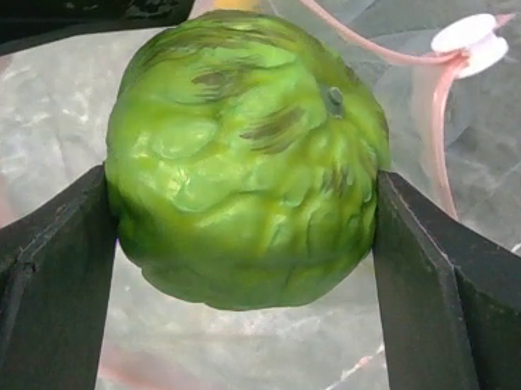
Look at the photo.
Width across the lime-green fruit @ <246, 122>, please. In inches, please. Round it. Number only. 2
How far does the camera sit from the lime-green fruit @ <246, 122>, in inches? Round it. Number only. 5
